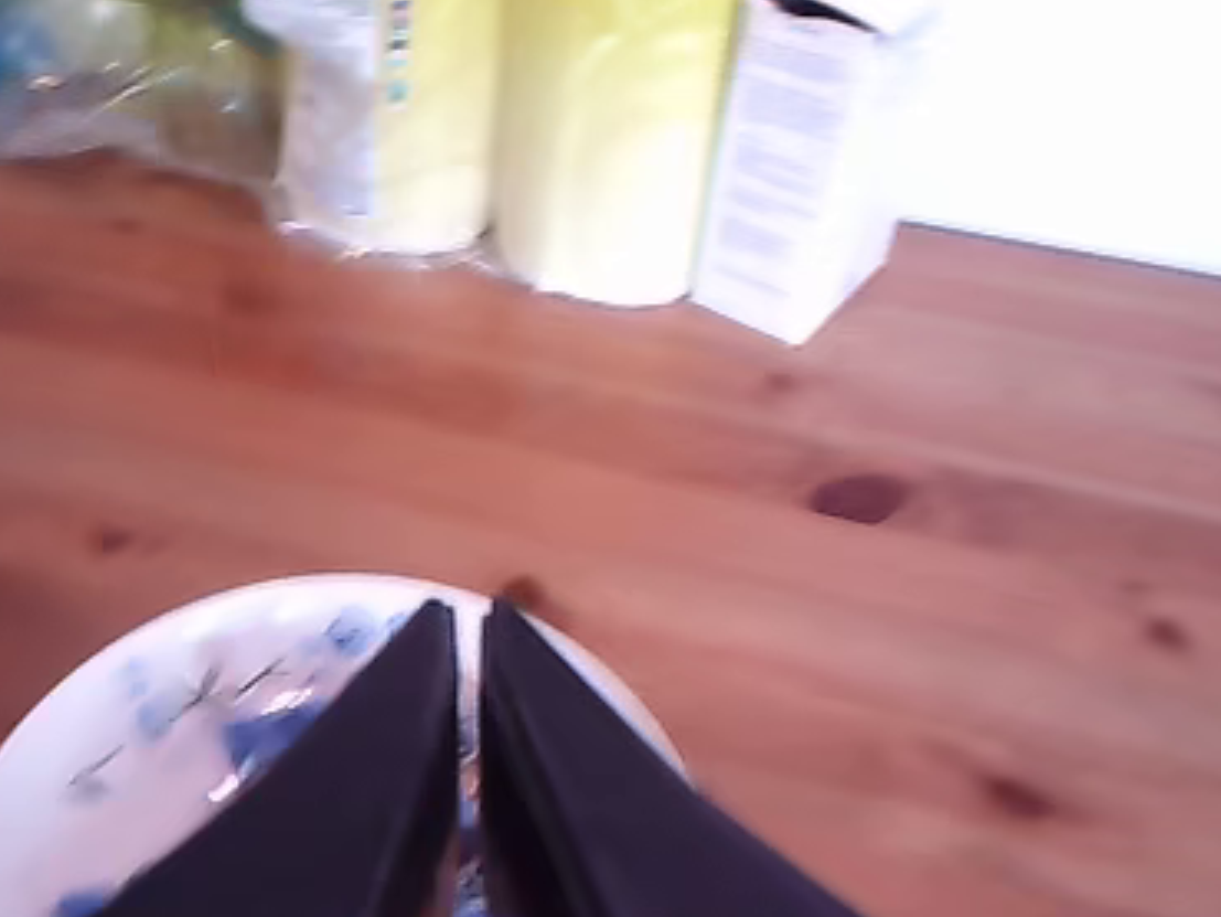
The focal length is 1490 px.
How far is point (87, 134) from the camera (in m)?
0.725
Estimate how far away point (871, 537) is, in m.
0.545
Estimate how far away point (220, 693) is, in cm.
44.9
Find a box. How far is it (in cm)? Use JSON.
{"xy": [799, 226], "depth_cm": 62.1}
